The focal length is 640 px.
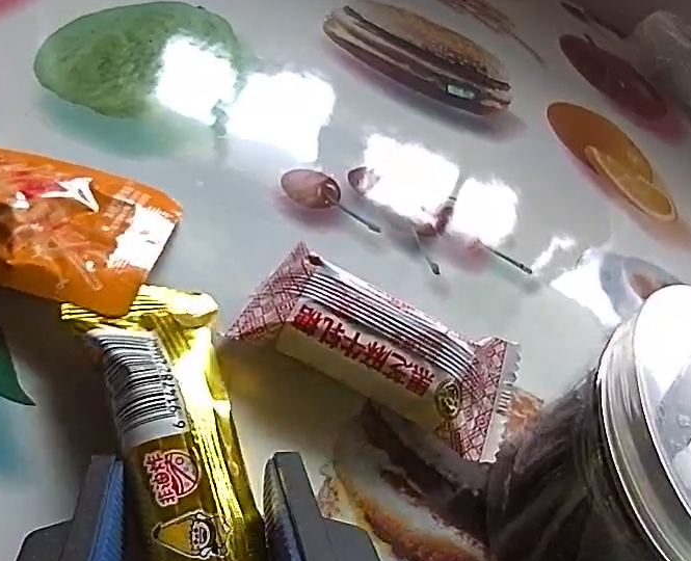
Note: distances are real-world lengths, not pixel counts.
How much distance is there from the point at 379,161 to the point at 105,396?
0.135 metres

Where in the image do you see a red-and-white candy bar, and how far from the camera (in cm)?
(374, 354), 15.1 cm

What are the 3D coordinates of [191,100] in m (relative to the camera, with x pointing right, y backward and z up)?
(-0.052, -0.215, 0.064)

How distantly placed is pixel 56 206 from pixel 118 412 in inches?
2.50

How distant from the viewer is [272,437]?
14.5cm

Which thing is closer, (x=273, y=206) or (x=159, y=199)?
(x=159, y=199)

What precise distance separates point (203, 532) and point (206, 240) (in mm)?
93

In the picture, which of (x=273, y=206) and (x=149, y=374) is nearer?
(x=149, y=374)

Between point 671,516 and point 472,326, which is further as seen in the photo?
point 472,326

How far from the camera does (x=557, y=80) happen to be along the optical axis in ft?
1.084

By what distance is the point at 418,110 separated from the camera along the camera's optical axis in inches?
10.06

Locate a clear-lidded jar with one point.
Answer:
(670, 484)

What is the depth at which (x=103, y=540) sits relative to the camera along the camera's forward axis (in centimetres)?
8.5

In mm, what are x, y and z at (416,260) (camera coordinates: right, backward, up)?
(22, -198, 6)

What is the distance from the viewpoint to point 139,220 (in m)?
0.160

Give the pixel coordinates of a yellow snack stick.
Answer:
[208, 536]

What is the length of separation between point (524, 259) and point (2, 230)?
0.165 metres

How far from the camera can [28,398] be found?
0.424 feet

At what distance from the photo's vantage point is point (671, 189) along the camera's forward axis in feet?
0.985

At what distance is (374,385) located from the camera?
0.154 m
